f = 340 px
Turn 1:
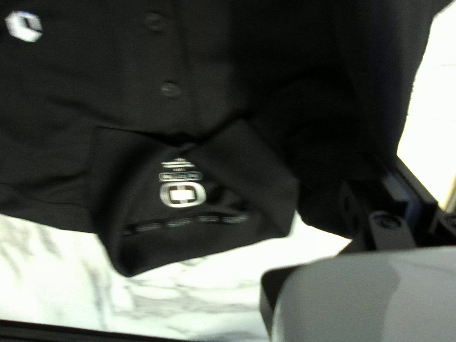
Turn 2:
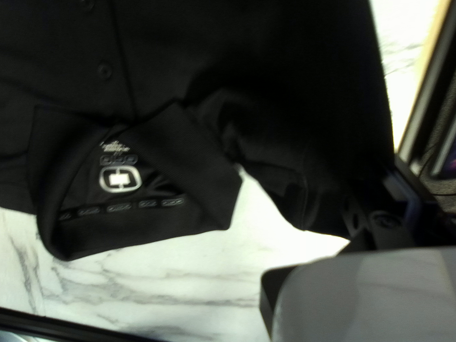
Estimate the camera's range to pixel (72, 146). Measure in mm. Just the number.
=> 292
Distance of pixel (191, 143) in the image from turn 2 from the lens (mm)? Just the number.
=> 279
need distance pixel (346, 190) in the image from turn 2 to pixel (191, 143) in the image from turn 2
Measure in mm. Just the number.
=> 161
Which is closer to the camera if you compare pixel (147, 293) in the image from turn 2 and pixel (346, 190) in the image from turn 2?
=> pixel (346, 190) in the image from turn 2
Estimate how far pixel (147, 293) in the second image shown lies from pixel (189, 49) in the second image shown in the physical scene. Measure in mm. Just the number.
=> 256
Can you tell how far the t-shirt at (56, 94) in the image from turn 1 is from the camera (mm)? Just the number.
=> 278
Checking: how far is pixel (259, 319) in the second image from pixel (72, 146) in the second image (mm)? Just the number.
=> 253
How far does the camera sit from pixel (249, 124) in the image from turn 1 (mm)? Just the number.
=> 263
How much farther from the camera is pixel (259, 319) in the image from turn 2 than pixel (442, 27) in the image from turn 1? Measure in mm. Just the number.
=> 114
